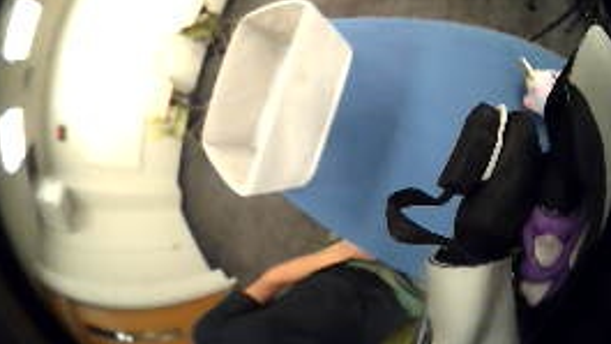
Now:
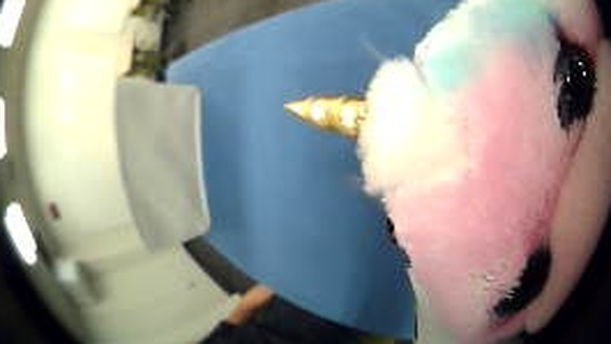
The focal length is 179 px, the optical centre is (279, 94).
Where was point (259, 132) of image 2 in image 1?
[419, 89]
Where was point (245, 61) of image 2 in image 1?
[410, 34]
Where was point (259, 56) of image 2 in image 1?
[425, 34]
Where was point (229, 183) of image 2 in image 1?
[366, 132]
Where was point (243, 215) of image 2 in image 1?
[372, 165]
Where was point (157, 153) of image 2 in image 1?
[309, 85]
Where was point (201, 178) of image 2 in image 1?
[323, 127]
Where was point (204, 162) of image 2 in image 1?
[330, 112]
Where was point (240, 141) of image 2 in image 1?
[395, 95]
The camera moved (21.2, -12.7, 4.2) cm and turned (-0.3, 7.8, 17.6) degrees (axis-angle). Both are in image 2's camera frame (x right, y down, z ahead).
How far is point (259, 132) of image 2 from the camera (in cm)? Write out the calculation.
In image 1: (419, 89)
Lens distortion: too large to triangulate
Estimated depth: about 23.8 cm
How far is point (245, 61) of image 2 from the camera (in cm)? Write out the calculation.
In image 1: (410, 34)
Lens distortion: too large to triangulate
Estimated depth: about 26.3 cm
